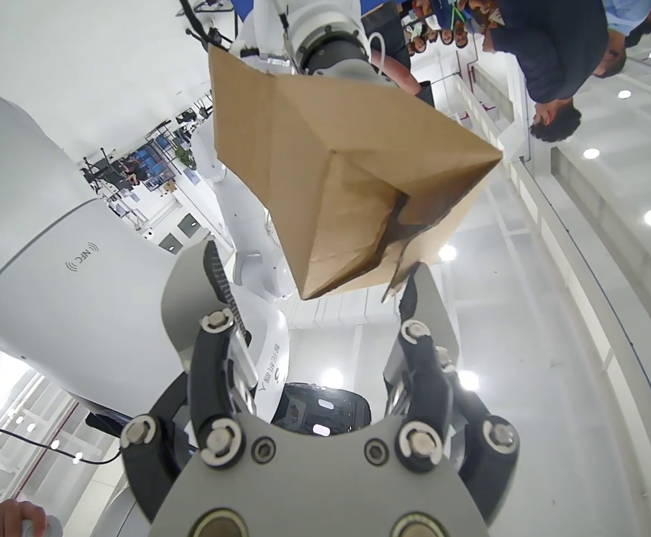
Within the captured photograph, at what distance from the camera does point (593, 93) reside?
4575 mm

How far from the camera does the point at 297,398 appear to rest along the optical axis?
1.879 ft

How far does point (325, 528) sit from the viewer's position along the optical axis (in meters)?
0.046

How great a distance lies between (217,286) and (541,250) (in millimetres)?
6343

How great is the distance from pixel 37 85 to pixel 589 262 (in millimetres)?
7096

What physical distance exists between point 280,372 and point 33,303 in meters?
0.328

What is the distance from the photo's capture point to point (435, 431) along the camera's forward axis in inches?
2.46

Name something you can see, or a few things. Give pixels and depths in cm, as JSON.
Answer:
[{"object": "carton", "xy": [305, 177], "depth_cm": 10.6}]

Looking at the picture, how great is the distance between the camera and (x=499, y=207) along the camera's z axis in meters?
5.781

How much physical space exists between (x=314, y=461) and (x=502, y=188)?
7.447 metres

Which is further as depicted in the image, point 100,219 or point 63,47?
point 63,47

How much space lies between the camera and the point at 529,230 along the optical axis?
5203 millimetres

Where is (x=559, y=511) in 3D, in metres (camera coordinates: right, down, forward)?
(3.234, 3.348, 3.313)

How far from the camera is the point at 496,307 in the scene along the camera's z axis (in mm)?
4941

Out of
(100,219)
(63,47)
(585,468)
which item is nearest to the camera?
(100,219)

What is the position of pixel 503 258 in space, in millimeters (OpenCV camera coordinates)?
(3522, -194, 5273)

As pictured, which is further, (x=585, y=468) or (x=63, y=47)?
(x=585, y=468)

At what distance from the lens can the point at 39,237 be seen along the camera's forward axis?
249mm
